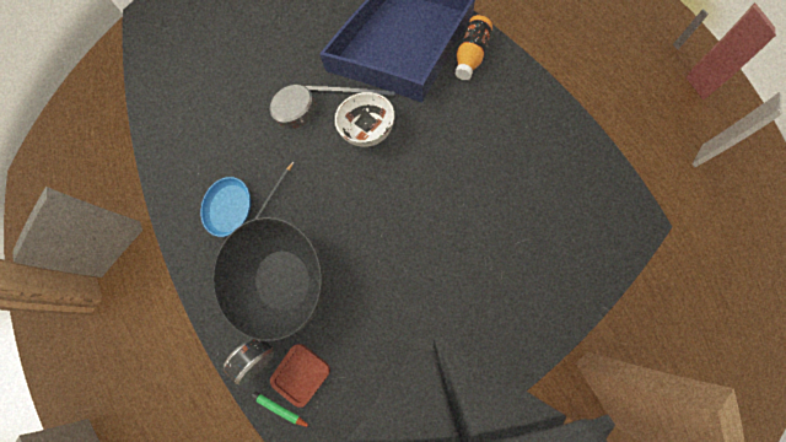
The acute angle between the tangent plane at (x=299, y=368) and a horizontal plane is 0°.
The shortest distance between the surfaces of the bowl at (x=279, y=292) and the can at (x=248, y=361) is 0.7 centimetres.
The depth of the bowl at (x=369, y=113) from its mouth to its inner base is 4.6 centimetres.
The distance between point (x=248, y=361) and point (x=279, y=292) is 12.5 centimetres.
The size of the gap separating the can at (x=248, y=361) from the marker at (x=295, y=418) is 3.0 centimetres.
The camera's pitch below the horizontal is 77°.
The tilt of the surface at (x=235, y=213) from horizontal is 0°.
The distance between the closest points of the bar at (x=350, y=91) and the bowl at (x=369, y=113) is 3.6 centimetres.
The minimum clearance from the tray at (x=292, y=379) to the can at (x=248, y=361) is 1.7 centimetres.
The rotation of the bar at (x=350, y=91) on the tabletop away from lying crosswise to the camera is 10°.
